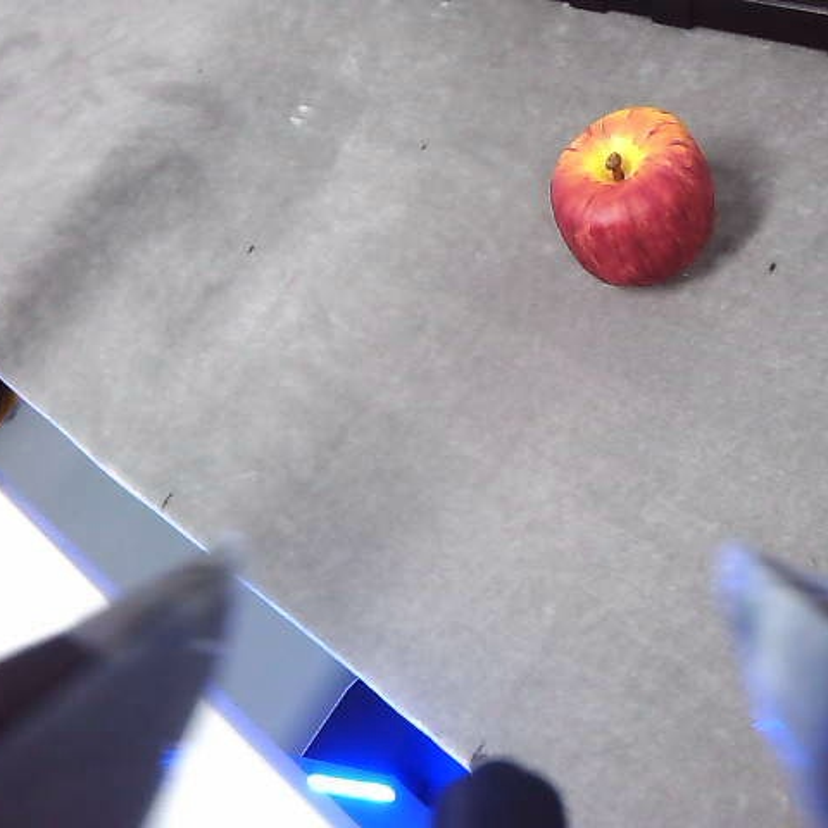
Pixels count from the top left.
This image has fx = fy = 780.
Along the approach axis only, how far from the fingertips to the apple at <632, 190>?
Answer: Approx. 0.215 meters.
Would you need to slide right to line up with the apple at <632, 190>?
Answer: Yes.
